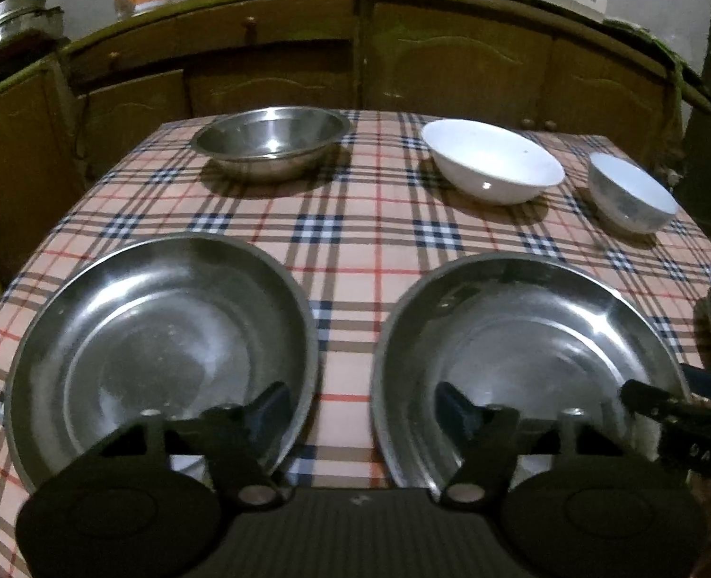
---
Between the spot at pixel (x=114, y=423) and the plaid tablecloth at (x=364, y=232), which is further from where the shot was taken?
My answer is the plaid tablecloth at (x=364, y=232).
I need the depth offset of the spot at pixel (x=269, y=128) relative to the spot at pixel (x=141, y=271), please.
Estimated 15.0 cm.
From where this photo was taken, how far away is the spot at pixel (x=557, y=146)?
The camera is 48.4 cm from the spot at pixel (x=557, y=146).
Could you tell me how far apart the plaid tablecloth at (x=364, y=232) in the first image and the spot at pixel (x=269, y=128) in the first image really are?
Roughly 20.1 cm.
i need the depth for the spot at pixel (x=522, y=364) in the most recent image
I'd say 19.5 cm.
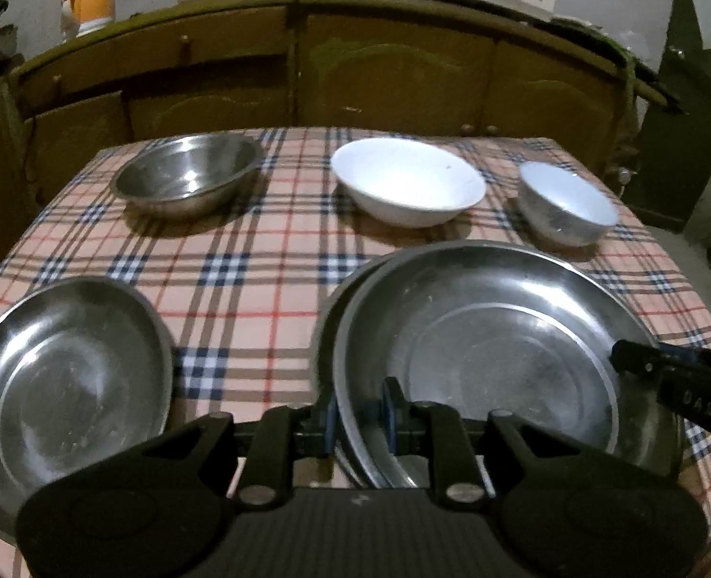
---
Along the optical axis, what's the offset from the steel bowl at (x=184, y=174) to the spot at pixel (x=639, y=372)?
That's about -20.1 cm.
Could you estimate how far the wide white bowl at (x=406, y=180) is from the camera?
That's 37.0 cm.
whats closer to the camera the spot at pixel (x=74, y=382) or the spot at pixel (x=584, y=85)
That's the spot at pixel (x=74, y=382).
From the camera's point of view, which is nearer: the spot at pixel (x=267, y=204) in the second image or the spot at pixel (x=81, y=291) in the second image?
The spot at pixel (x=81, y=291) in the second image sits closer.
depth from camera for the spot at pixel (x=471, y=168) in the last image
I'd estimate 34.1 cm.
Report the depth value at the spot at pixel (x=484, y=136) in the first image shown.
The spot at pixel (x=484, y=136) in the first image shown sits about 36.0 cm away.
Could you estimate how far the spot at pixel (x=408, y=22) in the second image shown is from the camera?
It's 50.7 cm away.
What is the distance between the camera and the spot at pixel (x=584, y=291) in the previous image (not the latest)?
Estimated at 21.5 cm.
